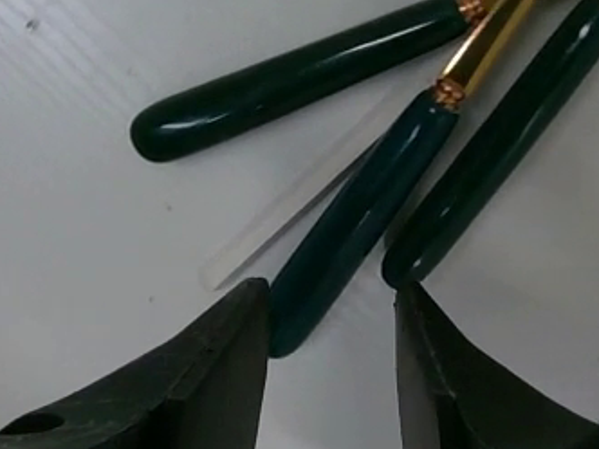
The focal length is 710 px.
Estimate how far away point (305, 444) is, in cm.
21.0
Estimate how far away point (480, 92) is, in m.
0.16
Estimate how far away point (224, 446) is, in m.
0.11
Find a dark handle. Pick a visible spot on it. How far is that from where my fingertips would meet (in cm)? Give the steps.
Where the fingertips would meet: pixel (328, 295), depth ~ 14.9 cm
Dark handle: pixel (210, 114), depth ~ 16.1 cm
Ahead = object depth - fingertip depth = 16.1 - 14.9 = 1.2 cm
Right of the fingertips ~ -2.8 cm
Down from the fingertips ~ -3.9 cm
Straight-line distance = sqrt(ahead**2 + right**2 + down**2) = sqrt(1.2**2 + (-2.8)**2 + (-3.9)**2) = 4.9 cm
